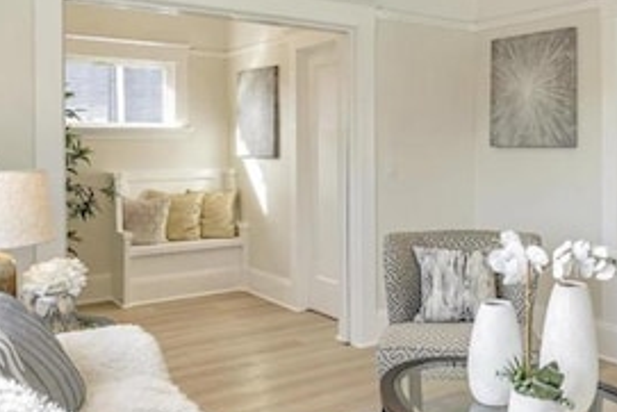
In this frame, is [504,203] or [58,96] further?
[504,203]

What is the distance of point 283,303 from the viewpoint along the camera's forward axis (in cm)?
567

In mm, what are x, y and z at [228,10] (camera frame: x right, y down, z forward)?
(-406, -1072, 3860)

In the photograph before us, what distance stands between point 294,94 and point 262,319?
1.73 meters

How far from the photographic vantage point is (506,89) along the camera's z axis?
4.38 m

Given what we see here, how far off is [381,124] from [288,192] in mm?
1504

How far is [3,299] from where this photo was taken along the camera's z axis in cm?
229

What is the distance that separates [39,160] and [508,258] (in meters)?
2.34

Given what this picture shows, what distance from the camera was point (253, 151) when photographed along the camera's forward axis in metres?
6.08

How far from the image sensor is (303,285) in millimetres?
5465

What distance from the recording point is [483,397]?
2047 millimetres

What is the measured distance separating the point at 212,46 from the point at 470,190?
2915mm

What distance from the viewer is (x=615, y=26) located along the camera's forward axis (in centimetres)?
363

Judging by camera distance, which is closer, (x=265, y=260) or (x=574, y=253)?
(x=574, y=253)

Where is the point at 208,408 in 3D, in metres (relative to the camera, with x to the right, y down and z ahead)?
(-0.44, 0.97, 3.56)

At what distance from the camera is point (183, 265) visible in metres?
6.04

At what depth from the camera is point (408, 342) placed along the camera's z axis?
283 cm

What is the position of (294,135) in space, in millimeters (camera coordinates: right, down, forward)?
(-74, -562, 5519)

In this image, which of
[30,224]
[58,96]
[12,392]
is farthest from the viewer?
[58,96]

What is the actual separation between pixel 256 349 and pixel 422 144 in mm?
1672

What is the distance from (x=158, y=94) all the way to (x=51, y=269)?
3702mm

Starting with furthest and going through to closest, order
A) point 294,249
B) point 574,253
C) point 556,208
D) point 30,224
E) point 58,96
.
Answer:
point 294,249 → point 556,208 → point 58,96 → point 30,224 → point 574,253

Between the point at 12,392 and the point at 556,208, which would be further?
the point at 556,208
